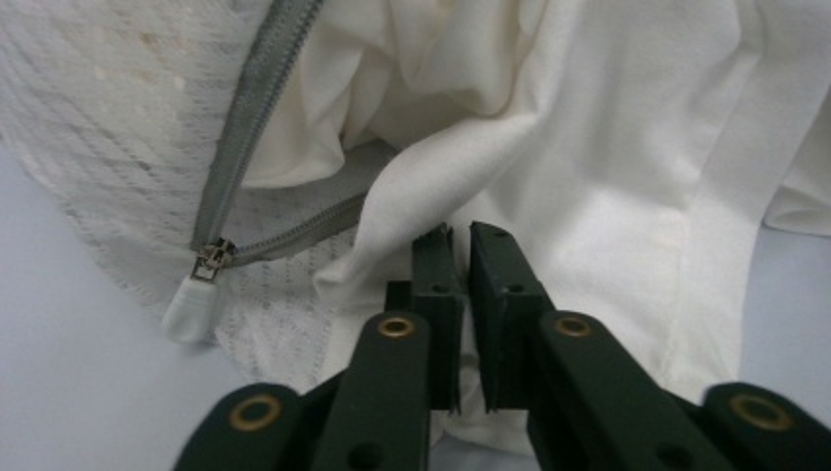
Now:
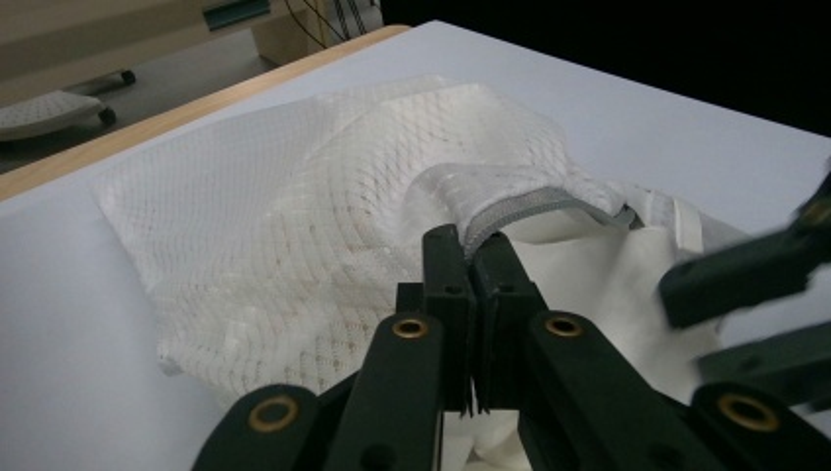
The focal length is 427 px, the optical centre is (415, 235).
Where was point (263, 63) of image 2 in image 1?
out of view
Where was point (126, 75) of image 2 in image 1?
out of view
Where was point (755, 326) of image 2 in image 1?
out of view
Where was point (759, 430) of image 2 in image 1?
on the gripper
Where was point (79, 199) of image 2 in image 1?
out of view
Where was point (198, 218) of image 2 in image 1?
out of view
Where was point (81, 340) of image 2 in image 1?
out of view
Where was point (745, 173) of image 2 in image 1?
out of view
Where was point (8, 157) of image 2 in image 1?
out of view
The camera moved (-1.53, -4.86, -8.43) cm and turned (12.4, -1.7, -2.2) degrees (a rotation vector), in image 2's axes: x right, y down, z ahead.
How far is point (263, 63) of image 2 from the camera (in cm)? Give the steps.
Same point in image 1: out of view, so can't triangulate
Estimated depth ≈ 177.8 cm
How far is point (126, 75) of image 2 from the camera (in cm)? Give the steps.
Same point in image 1: out of view, so can't triangulate
Estimated depth ≈ 168.7 cm
